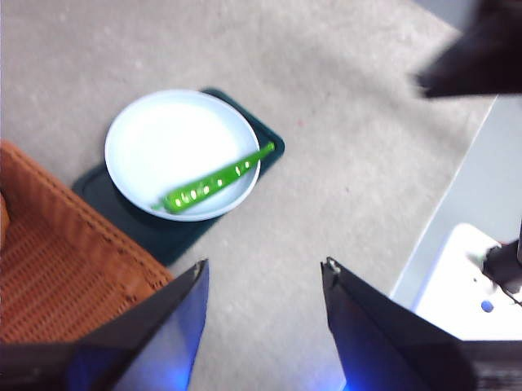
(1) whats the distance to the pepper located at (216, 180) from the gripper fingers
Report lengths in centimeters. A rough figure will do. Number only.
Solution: 38
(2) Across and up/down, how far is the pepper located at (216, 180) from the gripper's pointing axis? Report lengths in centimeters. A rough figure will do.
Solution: 7 left, 8 down
